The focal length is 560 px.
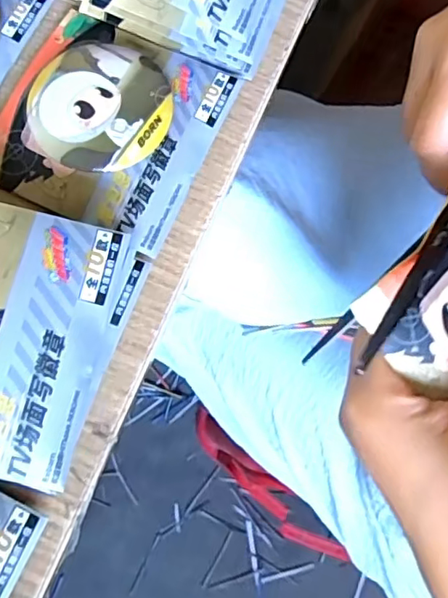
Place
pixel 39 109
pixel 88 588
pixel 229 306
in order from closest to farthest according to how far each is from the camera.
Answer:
pixel 39 109 → pixel 229 306 → pixel 88 588

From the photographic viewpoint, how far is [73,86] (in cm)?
20.6

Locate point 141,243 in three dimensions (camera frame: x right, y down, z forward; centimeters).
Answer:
(-3.1, -2.1, 20.8)

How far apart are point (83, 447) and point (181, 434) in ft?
2.343

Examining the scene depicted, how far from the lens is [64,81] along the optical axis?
8.12 inches

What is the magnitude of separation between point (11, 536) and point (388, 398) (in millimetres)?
132

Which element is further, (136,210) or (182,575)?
(182,575)

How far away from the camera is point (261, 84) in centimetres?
22.9

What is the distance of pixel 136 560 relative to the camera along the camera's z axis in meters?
0.874

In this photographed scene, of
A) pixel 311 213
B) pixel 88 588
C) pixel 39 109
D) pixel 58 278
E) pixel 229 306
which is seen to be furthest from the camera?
pixel 88 588

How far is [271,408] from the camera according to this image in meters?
0.386

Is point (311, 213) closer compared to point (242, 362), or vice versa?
point (311, 213)

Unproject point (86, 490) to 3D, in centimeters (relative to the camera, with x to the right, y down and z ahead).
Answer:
(-4.7, 6.4, 20.2)

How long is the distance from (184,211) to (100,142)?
4.2cm

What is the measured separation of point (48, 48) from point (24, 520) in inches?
7.06

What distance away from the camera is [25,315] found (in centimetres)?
17.8

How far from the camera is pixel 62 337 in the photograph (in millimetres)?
181

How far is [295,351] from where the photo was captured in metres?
0.362

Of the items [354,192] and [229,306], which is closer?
[354,192]

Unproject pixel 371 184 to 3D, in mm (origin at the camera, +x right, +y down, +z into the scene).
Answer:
(84, -66, 318)

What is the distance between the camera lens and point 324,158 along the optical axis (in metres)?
0.307

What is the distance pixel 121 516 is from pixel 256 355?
0.604m

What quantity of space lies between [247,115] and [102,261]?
9.2 centimetres
